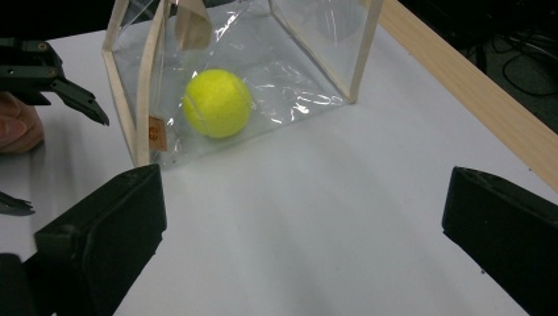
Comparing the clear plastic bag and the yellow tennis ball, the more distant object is the clear plastic bag.
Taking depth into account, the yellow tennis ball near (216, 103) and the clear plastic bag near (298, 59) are 7 in apart.
